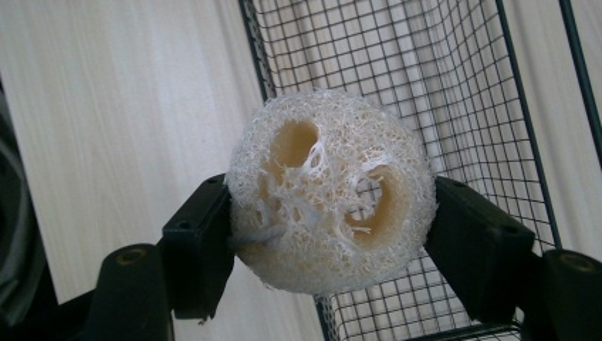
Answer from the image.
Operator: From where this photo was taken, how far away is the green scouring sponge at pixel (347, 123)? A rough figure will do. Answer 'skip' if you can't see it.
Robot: skip
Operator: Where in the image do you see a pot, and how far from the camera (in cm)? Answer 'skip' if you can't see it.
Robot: skip
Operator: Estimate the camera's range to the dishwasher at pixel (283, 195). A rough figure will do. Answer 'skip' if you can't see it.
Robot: skip
